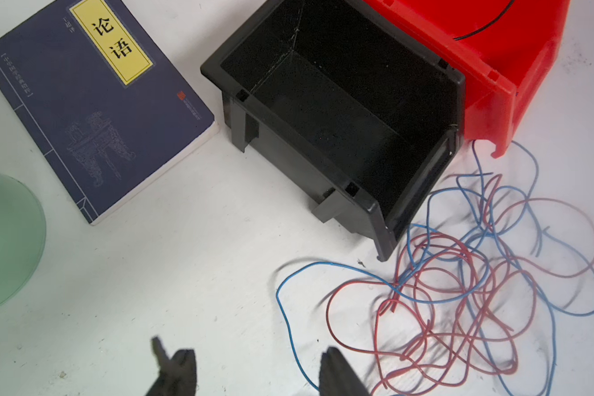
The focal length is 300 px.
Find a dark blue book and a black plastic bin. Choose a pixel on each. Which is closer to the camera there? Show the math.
Dark blue book: pixel (114, 116), depth ≈ 25.5 cm
Black plastic bin: pixel (343, 100), depth ≈ 28.2 cm
Comparison: 25.5 < 28.2
Closer to the camera: dark blue book
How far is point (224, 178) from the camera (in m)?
0.26
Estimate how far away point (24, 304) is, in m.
0.22
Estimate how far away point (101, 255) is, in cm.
23.7
